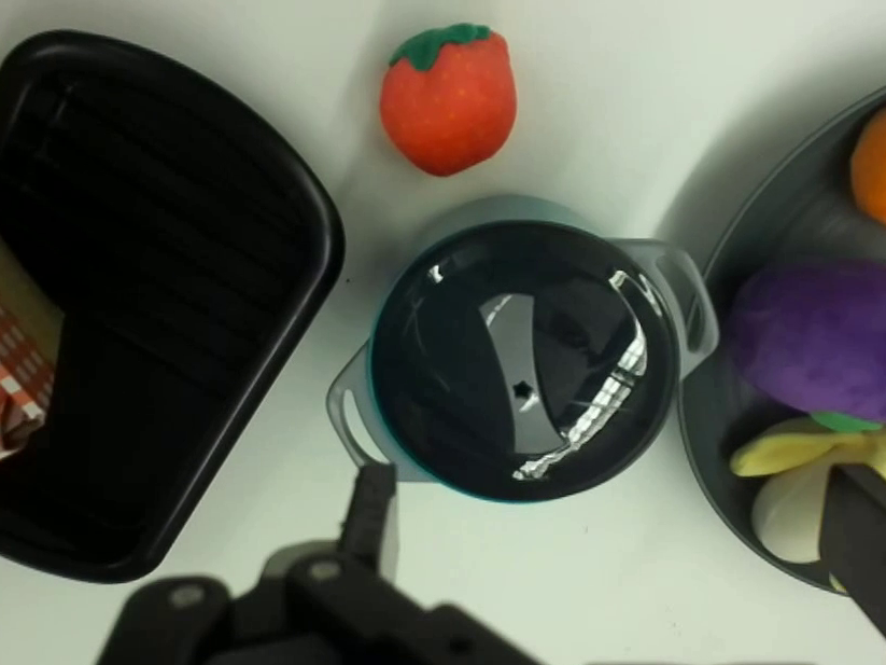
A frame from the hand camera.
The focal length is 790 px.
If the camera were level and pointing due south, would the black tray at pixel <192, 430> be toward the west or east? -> east
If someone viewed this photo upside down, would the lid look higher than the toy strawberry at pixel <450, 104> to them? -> yes
